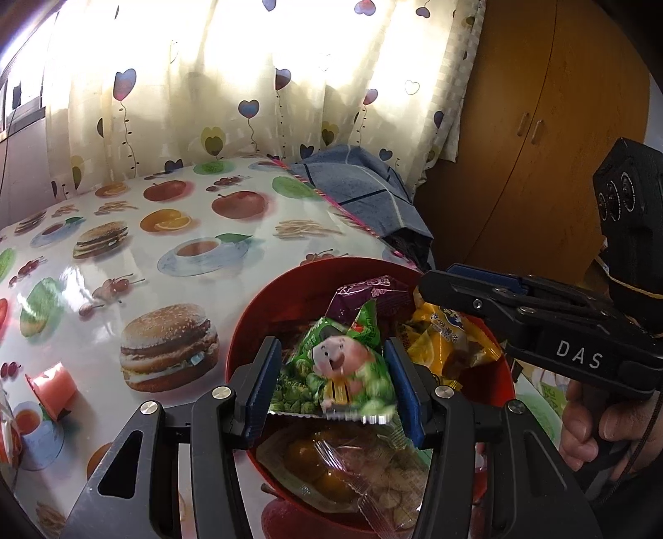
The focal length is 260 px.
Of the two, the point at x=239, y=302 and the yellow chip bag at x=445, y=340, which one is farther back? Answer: The point at x=239, y=302.
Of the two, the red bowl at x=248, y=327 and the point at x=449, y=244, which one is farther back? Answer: The point at x=449, y=244.
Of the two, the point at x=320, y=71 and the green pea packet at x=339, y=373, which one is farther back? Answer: The point at x=320, y=71.
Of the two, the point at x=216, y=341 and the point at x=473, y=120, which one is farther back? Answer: The point at x=473, y=120.
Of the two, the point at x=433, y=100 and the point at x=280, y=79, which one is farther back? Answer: The point at x=433, y=100.
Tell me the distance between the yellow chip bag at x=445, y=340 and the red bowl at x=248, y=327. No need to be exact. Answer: 5 inches.
